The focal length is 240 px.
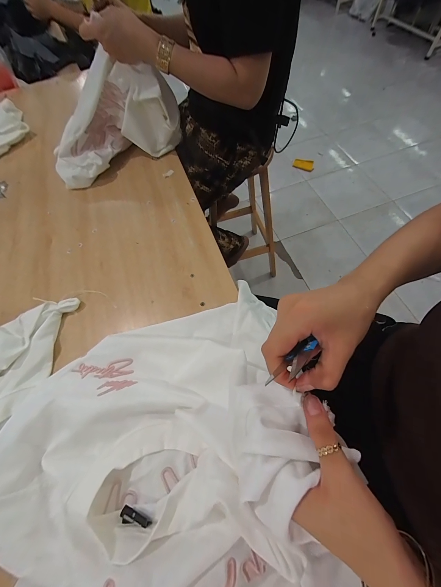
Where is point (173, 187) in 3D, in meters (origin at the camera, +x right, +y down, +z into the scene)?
(-0.116, -0.265, 0.590)

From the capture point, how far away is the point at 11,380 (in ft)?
1.308

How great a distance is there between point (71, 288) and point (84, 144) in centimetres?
42.8

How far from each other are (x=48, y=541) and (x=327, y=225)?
1.604 metres

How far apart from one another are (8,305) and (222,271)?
1.403 ft

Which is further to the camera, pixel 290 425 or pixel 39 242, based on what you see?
pixel 39 242

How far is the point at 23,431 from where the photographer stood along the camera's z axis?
0.345m

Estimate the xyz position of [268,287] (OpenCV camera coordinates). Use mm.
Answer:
(273, -42, 1332)

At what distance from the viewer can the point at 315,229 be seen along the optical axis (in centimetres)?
144.7

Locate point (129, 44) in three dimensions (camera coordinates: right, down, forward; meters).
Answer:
(-0.172, -0.478, 0.444)

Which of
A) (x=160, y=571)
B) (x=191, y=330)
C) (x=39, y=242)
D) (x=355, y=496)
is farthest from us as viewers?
(x=39, y=242)

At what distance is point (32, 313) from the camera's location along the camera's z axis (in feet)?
1.449

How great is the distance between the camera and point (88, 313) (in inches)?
18.31

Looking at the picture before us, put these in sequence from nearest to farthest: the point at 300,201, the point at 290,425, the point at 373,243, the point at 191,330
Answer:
the point at 290,425, the point at 191,330, the point at 373,243, the point at 300,201

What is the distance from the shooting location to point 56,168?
2.026 ft

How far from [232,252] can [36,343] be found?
2.300 ft

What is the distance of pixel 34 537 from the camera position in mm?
312

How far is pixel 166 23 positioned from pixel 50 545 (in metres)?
1.017

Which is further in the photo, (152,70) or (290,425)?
(152,70)

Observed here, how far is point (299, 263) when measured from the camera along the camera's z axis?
136.3cm

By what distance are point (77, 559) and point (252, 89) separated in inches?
30.47

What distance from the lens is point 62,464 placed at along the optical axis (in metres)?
0.341

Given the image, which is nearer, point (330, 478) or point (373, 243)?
point (330, 478)
